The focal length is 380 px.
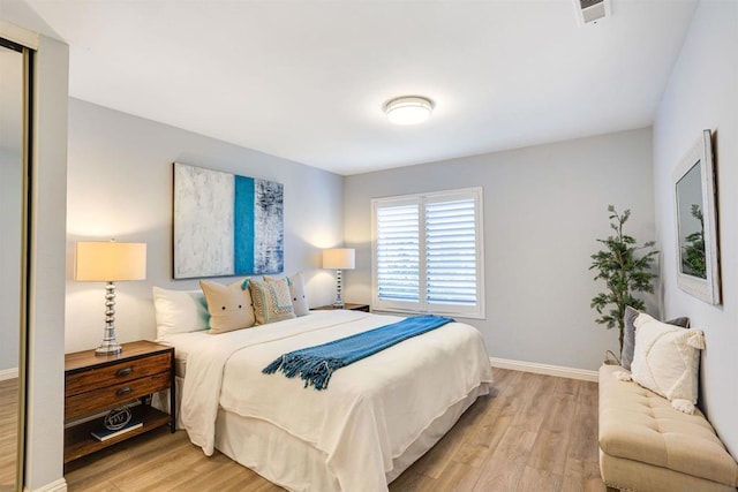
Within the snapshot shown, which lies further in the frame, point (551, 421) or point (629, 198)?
point (629, 198)

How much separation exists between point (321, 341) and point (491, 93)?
2.25 meters

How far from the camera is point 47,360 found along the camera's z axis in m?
2.09

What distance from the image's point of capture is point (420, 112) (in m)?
3.00

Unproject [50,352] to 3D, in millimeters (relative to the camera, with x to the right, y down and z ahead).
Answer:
(-1754, 584, 2098)

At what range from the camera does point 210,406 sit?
2498mm

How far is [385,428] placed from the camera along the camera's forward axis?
1999mm

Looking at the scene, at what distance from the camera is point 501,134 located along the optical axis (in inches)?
151

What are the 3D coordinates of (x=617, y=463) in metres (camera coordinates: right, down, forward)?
(1.14, 1.00, 1.75)

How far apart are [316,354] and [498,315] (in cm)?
277

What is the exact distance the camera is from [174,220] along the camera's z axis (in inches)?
137

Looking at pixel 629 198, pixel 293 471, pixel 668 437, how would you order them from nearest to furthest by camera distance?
1. pixel 668 437
2. pixel 293 471
3. pixel 629 198

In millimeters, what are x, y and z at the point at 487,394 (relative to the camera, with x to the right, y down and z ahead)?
(1101, 1385, 3551)

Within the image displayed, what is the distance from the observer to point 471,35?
212 cm

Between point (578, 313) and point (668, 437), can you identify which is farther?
point (578, 313)

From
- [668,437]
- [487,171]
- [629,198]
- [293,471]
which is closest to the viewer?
[668,437]

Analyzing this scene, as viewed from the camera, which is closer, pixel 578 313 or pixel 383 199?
pixel 578 313

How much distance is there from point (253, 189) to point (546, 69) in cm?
303

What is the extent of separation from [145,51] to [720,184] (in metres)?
3.06

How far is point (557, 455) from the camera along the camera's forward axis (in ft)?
8.14

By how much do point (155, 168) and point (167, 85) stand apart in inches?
37.3

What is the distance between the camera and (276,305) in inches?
142

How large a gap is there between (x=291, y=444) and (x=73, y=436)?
5.27 feet
